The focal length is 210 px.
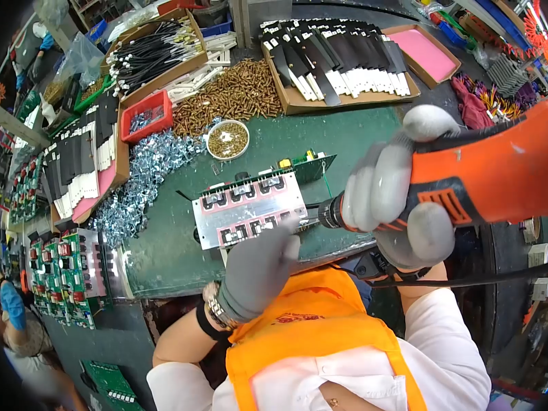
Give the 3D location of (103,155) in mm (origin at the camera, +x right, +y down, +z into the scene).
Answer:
(-472, -129, 425)

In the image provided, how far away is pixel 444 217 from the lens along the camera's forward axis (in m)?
0.073

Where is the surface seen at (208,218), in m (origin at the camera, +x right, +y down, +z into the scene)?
(-0.102, 0.020, 0.315)

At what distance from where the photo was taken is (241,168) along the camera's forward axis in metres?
0.452

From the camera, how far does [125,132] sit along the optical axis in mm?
417

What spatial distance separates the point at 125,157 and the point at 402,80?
80.1cm

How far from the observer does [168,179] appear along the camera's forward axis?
17.58 inches

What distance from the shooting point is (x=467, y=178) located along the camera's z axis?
6.3 centimetres

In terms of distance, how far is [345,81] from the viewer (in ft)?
1.534

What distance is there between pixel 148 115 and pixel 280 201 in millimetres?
440

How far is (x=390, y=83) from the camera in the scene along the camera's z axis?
18.60 inches

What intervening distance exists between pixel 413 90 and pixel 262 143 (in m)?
0.491

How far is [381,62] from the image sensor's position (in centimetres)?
44.9

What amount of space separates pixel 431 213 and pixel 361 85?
1.785 feet

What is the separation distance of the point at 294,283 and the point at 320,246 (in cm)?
11.8

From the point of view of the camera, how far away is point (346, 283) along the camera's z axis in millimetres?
469

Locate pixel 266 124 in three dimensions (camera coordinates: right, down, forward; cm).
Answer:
(-2.0, -18.8, 46.8)
